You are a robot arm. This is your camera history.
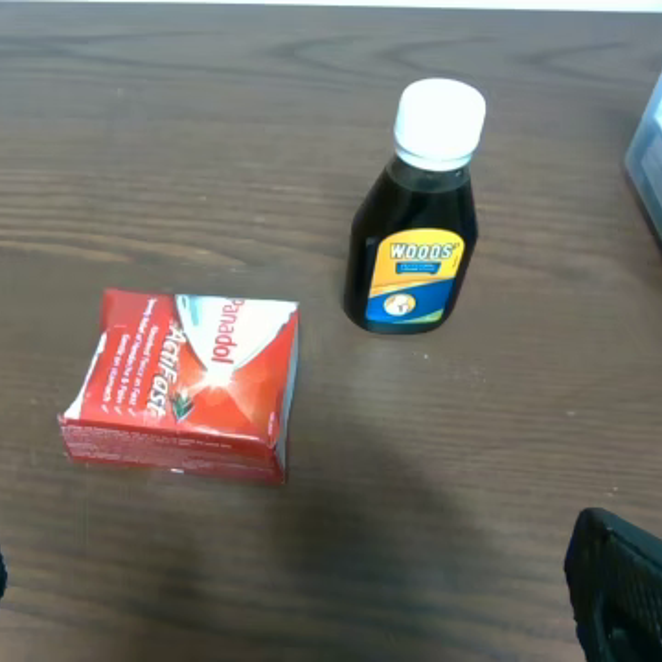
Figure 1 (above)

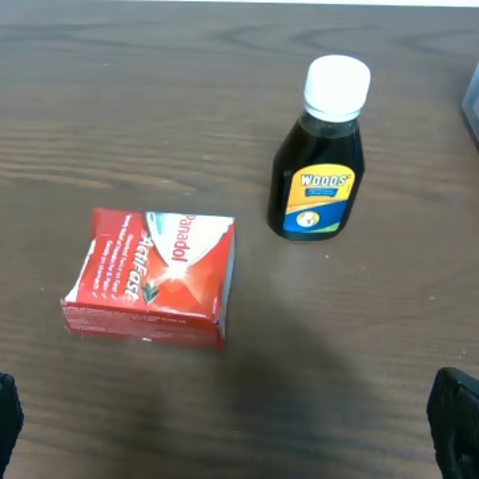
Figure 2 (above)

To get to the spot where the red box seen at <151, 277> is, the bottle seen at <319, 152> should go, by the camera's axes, 3.5 inches left, 2.6 inches down and 0.2 inches back.
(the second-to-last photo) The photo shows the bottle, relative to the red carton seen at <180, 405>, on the right.
